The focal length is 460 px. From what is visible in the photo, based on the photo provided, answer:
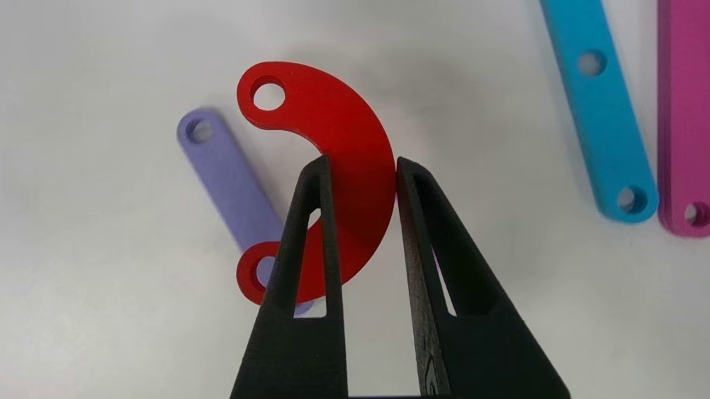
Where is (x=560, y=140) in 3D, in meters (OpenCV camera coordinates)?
(0.078, -0.023, 0.177)

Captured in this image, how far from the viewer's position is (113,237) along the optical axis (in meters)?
0.18

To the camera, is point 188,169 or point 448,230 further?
point 188,169

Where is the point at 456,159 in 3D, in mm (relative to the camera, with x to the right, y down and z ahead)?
(39, -16, 179)

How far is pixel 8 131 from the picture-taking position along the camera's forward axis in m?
0.19

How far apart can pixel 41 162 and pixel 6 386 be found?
9.6 cm

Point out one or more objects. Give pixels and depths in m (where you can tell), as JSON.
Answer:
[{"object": "red C-shaped curve", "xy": [337, 174]}, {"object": "short purple strip", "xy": [231, 181], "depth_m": 0.175}]

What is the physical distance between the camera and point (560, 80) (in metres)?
0.18

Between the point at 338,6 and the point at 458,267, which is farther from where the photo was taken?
the point at 338,6

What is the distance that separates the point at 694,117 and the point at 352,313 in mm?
143

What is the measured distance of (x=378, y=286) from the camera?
179mm

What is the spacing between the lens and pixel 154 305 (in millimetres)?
184

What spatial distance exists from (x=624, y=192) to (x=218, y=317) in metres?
0.16

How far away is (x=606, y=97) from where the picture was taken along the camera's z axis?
0.17 meters

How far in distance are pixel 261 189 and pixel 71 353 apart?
0.11 meters

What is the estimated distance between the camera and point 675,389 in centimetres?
17.3

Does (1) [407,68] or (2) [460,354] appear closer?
(2) [460,354]

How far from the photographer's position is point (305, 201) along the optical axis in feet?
0.37
